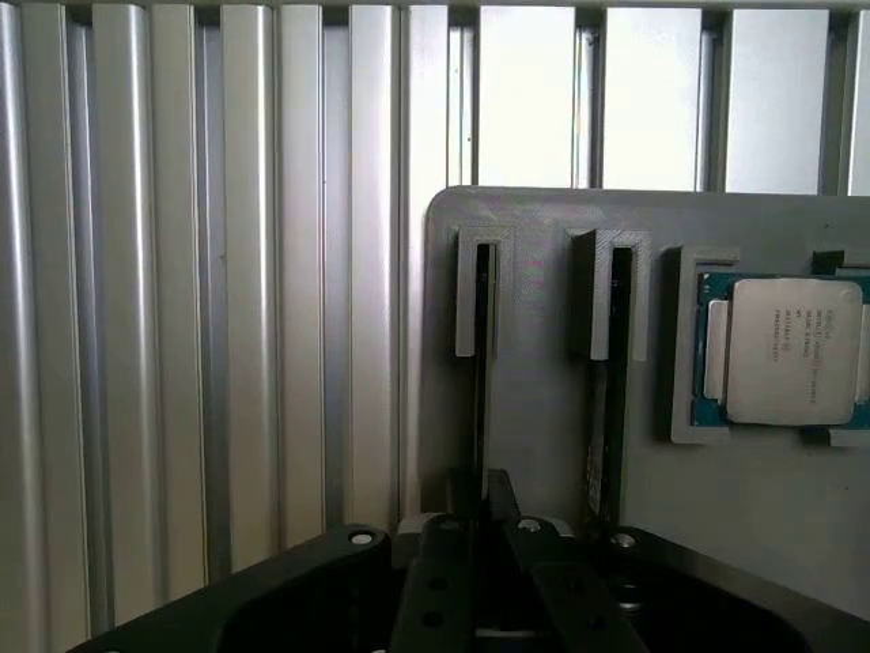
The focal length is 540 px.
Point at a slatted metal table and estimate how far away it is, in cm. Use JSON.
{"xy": [205, 272], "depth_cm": 17.3}
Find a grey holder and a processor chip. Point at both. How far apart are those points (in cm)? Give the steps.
Grey holder: pixel (544, 407), depth: about 16.5 cm
Processor chip: pixel (795, 350), depth: about 15.0 cm
Gap across the image: about 7.1 cm
Depth gap = 16.5 - 15.0 = 1.5 cm
Distance = sqrt(gap across the image^2 + depth gap^2) = sqrt(7.1^2 + 1.5^2) = 7.3 cm
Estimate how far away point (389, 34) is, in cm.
16.7
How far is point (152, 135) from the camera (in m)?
0.17
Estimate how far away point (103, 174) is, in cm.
17.0
